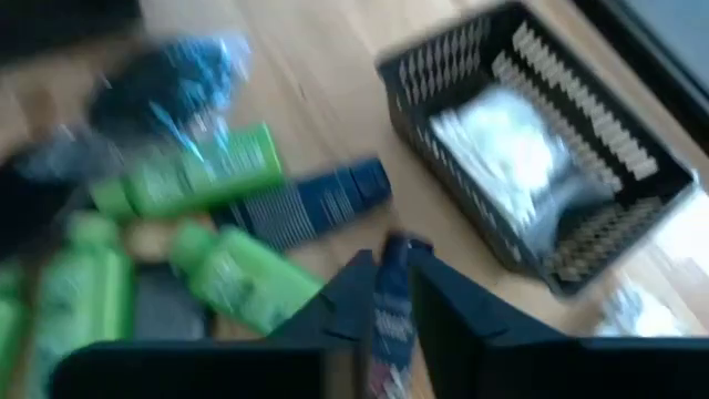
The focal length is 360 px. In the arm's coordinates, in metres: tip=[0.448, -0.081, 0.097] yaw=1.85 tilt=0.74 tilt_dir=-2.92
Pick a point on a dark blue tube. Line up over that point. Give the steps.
Dark blue tube: at (390, 299)
Where the gripper would land: (371, 297)
Offset right in the image ≈ 0.007 m
Offset up in the image ≈ -0.003 m
Image right, in the arm's axes = (cos(yaw), sin(yaw)) = (cos(1.85), sin(1.85)) = (-0.276, 0.961)
Image up, in the arm's axes = (-sin(yaw), cos(yaw)) = (-0.961, -0.276)
Move = offset right · image right + offset up · image up = 0.007 · (-0.276, 0.961) + (-0.003) · (-0.961, -0.276) = (0.001, 0.008) m
New position = tip + move = (0.448, -0.081) + (0.001, 0.008) = (0.449, -0.073) m
Distance to move = √(0.001² + 0.008²) = 0.008 m
Lined up before moving (within 0.02 m)? 0.008 < 0.02, so yes
